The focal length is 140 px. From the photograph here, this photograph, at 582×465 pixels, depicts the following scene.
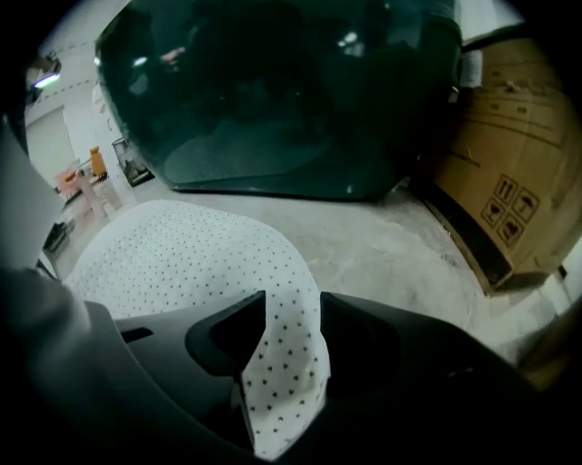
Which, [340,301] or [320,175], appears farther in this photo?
[320,175]

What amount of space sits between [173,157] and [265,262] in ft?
1.28

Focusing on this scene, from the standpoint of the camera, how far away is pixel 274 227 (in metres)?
0.24

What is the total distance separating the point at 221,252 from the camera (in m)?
0.18

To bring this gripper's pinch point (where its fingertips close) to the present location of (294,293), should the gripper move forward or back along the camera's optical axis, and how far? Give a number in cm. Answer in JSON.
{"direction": "forward", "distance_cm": 4.0}

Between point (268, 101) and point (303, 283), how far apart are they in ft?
0.93

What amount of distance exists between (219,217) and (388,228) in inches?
13.20

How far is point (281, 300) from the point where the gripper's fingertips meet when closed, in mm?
43

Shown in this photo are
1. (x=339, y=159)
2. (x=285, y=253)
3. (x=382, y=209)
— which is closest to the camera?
(x=285, y=253)

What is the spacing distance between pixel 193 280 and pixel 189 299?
0.02m

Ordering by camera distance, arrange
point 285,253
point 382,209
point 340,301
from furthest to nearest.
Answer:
1. point 382,209
2. point 285,253
3. point 340,301

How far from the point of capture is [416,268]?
0.543ft

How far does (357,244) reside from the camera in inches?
8.15

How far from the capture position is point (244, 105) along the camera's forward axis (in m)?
0.19

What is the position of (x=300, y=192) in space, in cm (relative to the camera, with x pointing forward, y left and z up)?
(31.0, -1.9, 8.1)

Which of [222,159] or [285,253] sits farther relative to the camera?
[222,159]

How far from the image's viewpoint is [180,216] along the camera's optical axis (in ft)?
0.79

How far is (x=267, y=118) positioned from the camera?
201 millimetres

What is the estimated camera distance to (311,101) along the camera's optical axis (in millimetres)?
174

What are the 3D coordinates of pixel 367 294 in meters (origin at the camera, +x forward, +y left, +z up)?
(0.143, -0.091, -0.080)

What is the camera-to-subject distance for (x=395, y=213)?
28.5 cm

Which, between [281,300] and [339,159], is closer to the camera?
[281,300]

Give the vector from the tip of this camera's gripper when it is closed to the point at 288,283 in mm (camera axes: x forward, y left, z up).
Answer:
(49, -3, -13)

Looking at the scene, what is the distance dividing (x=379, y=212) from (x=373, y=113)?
207mm

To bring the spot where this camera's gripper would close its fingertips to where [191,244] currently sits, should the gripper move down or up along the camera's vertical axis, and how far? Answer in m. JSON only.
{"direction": "up", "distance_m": 0.027}

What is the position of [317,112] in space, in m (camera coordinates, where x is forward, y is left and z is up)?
(0.186, -0.043, 0.193)

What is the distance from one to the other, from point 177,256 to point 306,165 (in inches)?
10.84
